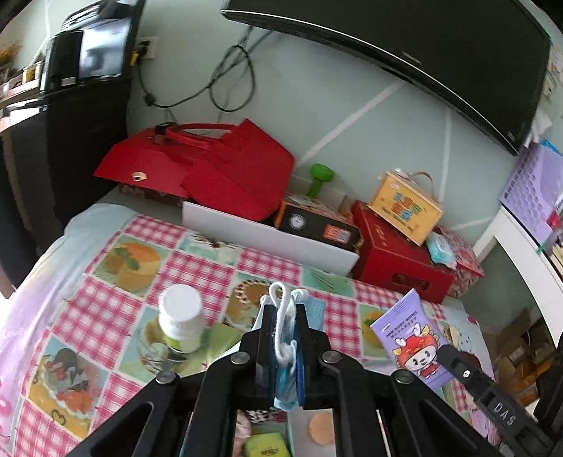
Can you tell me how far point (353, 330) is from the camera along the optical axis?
386 millimetres

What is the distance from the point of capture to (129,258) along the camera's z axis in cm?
36.2

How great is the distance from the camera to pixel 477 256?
0.69 metres

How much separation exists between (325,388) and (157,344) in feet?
0.99

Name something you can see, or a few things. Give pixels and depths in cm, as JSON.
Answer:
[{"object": "blue face mask", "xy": [286, 376], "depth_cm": 8.8}, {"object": "white-capped bottle", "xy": [179, 318], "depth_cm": 22.3}, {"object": "yellow carry box", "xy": [406, 207], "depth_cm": 61.4}, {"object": "table", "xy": [100, 318], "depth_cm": 26.0}]

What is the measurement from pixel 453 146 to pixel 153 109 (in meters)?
1.00

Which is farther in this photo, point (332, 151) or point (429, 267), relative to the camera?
point (332, 151)

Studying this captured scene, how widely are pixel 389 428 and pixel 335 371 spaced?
0.03 metres

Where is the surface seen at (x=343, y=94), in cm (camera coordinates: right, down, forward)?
(17.7, -39.2, 59.4)

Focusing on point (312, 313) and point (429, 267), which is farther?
point (429, 267)

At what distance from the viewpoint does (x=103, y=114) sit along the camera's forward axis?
469 millimetres

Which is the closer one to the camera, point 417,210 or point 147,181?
point 147,181

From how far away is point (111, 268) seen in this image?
331 mm

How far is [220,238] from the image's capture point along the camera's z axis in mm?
518

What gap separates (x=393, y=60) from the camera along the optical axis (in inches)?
15.55

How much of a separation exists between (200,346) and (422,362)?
0.927 ft

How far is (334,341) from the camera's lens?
36.1 cm

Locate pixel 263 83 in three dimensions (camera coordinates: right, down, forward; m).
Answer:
(-0.051, -0.426, 0.603)
